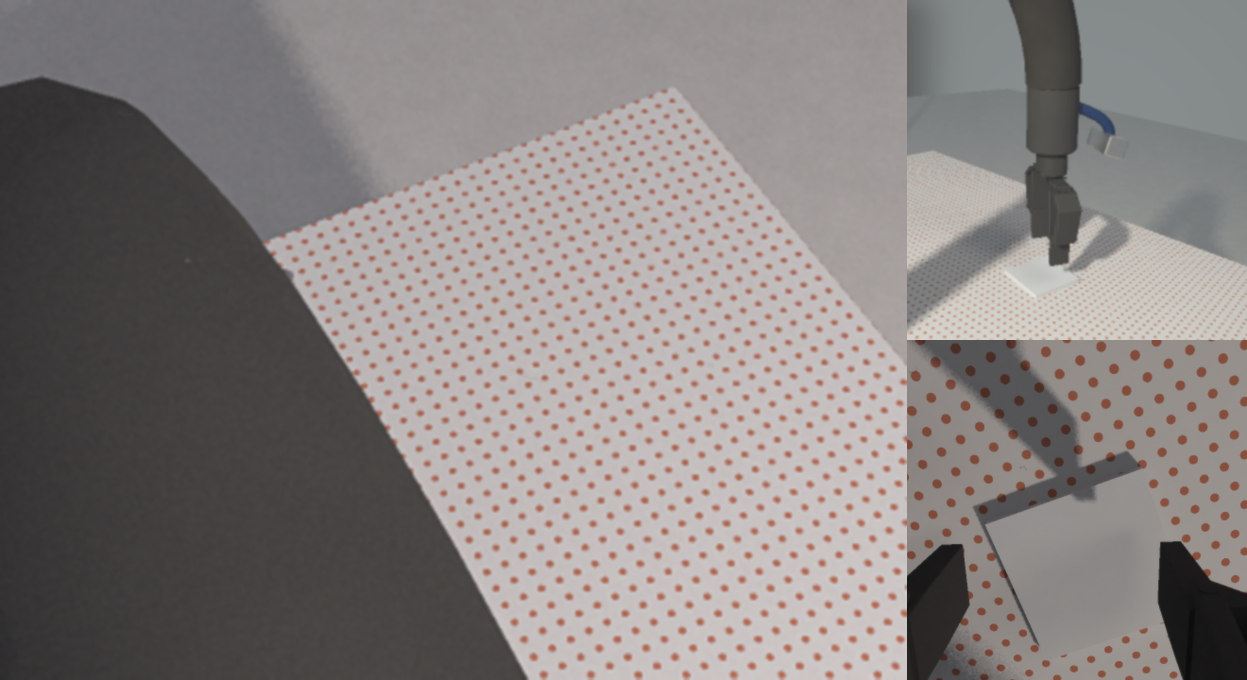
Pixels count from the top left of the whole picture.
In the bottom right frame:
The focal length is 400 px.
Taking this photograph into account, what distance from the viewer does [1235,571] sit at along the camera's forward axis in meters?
0.174

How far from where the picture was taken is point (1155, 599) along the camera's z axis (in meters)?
0.172

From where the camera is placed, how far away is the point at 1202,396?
156mm

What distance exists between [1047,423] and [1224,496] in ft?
0.257

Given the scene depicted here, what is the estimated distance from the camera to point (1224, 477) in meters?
0.163

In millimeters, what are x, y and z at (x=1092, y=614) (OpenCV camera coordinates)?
(7, 45, 175)

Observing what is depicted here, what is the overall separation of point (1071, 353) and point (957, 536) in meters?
0.088

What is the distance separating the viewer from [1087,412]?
0.521 feet

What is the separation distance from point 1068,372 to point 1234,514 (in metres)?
0.090

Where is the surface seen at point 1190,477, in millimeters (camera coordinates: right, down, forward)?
(47, -13, 164)

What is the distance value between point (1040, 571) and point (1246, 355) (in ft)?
0.389

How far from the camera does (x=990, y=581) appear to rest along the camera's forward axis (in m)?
0.178

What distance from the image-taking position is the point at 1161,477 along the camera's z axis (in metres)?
0.164

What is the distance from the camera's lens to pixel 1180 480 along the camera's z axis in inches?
6.47
